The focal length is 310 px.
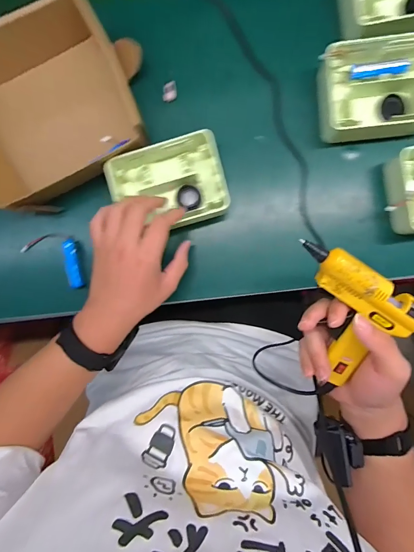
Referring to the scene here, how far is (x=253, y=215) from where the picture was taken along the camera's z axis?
42.7 cm

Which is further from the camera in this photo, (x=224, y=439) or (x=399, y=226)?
(x=399, y=226)

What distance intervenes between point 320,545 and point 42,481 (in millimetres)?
258

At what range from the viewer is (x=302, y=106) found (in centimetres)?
42.1

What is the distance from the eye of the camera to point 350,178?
1.408ft

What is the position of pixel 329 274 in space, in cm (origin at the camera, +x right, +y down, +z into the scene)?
(11.9, -0.2, 29.7)

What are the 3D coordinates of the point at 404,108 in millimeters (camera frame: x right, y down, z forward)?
(261, -221, 403)

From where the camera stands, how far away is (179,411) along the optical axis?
1.251ft

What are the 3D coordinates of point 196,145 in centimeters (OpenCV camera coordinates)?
(-1.4, -17.2, 40.2)

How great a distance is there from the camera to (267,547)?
253 mm

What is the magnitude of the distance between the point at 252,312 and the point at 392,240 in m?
0.225

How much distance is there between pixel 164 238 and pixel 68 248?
165mm

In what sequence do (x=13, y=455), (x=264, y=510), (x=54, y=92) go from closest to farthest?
(x=264, y=510)
(x=13, y=455)
(x=54, y=92)

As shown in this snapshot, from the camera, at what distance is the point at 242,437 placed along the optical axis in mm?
356

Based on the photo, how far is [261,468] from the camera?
33.0 centimetres

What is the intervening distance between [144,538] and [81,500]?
70mm

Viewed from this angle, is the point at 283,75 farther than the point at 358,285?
Yes

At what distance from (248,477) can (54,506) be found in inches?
7.48

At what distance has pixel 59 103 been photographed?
1.561 ft

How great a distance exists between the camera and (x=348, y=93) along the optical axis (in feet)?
1.291

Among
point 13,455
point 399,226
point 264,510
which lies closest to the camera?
point 264,510

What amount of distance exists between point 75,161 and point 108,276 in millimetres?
265

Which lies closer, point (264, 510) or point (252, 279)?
point (264, 510)
